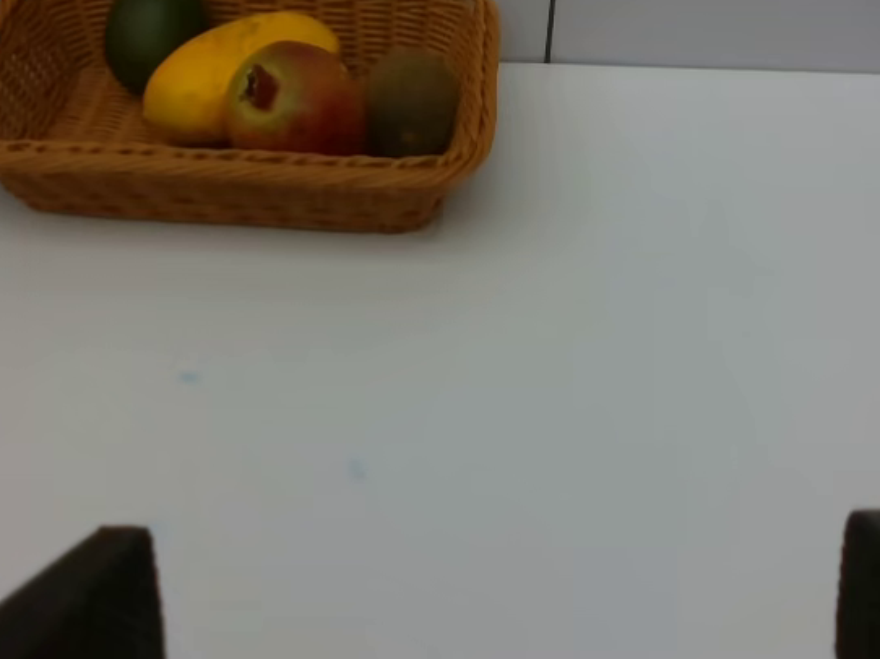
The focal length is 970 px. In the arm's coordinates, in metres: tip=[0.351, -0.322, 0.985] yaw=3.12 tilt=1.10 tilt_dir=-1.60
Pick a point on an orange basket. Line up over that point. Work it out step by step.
Orange basket: pixel (226, 193)
Where the gripper would land: below the picture
Error right in the picture ≈ -0.131 m
Error up in the picture ≈ 0.338 m
Picture right, in the arm's axes = (cos(yaw), sin(yaw)) = (cos(3.12), sin(3.12)) = (-1.000, 0.022)
Picture up, in the arm's axes = (-sin(yaw), cos(yaw)) = (-0.022, -1.000)
Move = error right × picture right + error up × picture up = -0.131 × (-1.000, 0.022) + 0.338 × (-0.022, -1.000) = (0.124, -0.341) m
Target = tip + move = (0.351, -0.322) + (0.124, -0.341) = (0.475, -0.663) m
Distance to move = √(0.124² + (-0.341)²) = 0.363 m
Lined up before the move (within 0.02 m)? 0.363 ≥ 0.02, so no
